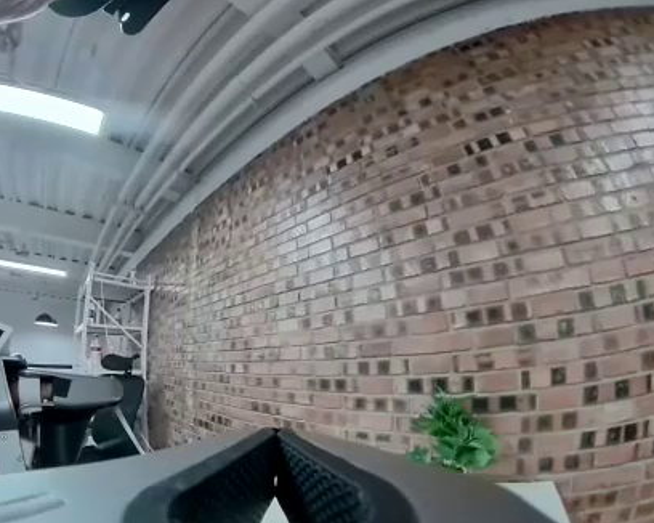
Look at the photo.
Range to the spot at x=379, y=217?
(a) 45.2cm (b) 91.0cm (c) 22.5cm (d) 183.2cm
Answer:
(b) 91.0cm
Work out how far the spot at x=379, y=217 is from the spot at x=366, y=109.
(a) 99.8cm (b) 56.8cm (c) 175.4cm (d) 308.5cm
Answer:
(b) 56.8cm
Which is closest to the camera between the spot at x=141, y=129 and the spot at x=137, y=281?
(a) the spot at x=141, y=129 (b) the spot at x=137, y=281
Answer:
(a) the spot at x=141, y=129
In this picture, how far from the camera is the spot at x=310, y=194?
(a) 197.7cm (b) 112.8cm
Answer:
(b) 112.8cm
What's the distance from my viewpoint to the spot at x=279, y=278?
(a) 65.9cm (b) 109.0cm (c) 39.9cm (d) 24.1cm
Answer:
(b) 109.0cm
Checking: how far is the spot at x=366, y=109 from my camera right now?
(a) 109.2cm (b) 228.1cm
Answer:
(a) 109.2cm
